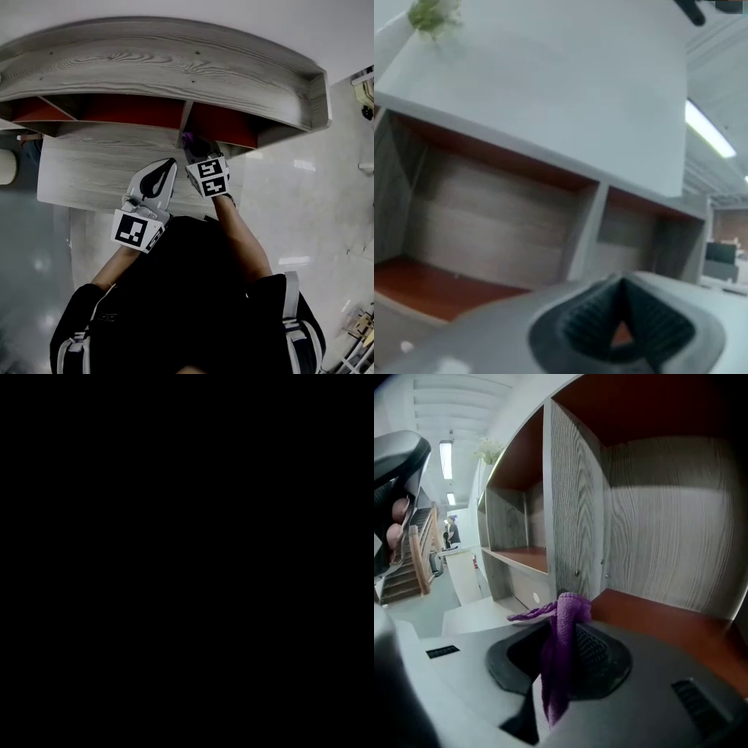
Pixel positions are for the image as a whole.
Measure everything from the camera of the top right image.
distance camera to pixel column 733, row 82:
859 millimeters
distance camera to pixel column 571, row 88:
363 millimeters
distance camera to pixel column 692, row 140:
1942 millimeters
distance camera to pixel column 485, row 258:
285 millimeters
